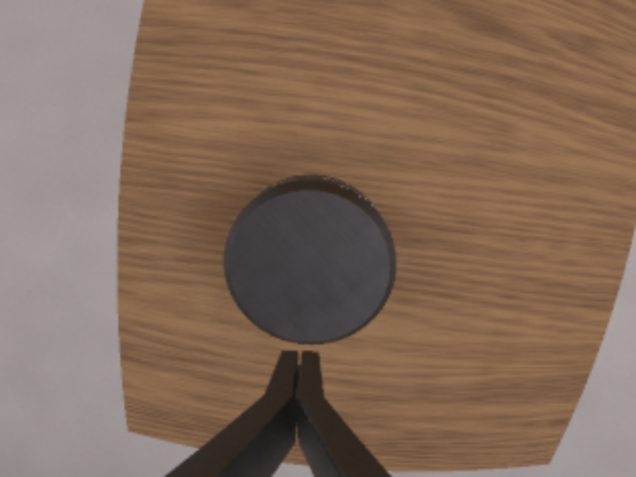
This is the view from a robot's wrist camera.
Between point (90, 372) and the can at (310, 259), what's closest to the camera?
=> The nearer one is the can at (310, 259).
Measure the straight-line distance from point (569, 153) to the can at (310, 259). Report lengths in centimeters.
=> 16.5 centimeters
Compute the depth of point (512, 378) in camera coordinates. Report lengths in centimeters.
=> Depth: 25.9 centimeters.
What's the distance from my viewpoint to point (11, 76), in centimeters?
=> The depth is 21.4 centimeters.
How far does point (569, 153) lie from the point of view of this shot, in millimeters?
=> The camera is 221 millimeters from point (569, 153).
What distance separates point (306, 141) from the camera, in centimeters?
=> 22.3 centimeters or so.
